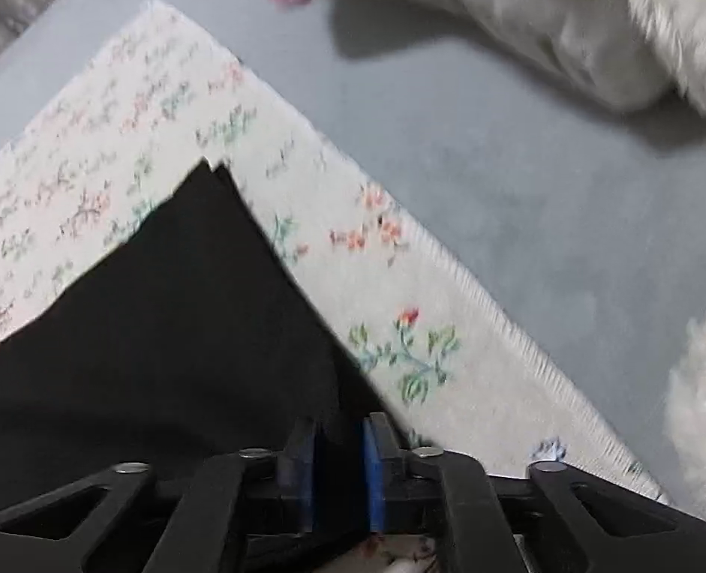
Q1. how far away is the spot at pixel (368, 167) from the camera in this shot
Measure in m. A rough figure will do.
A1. 0.24

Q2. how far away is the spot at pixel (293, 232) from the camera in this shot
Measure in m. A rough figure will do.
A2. 0.24

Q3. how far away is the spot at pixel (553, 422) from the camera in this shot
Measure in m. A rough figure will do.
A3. 0.15

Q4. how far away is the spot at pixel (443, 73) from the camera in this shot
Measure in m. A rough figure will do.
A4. 0.25

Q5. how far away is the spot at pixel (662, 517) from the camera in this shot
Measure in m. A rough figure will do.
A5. 0.07

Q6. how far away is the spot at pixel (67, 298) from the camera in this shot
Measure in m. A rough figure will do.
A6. 0.30

